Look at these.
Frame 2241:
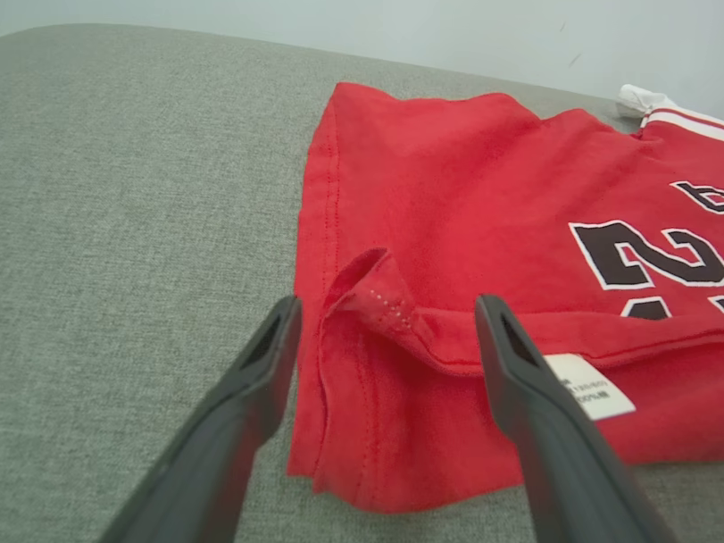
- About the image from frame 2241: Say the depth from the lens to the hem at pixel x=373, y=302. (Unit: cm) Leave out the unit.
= 11.7
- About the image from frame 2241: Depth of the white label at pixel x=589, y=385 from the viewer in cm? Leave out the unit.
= 11.8
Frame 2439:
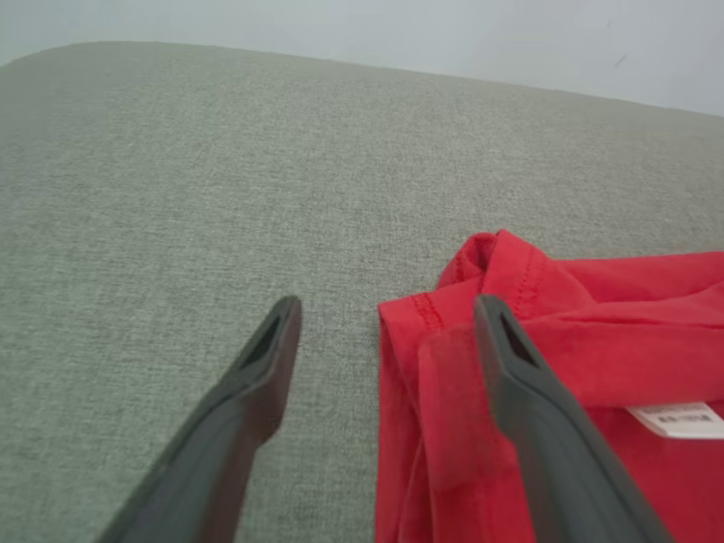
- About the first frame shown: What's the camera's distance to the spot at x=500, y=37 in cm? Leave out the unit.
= 53.5
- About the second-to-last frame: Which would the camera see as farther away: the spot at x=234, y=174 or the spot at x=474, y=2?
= spot at x=474, y=2
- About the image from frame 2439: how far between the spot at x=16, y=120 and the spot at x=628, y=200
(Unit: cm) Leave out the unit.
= 33.3
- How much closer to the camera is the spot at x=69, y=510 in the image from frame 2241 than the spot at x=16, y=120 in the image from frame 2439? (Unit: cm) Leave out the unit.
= 11.8
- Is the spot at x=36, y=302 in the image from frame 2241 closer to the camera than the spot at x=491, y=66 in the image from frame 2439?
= yes
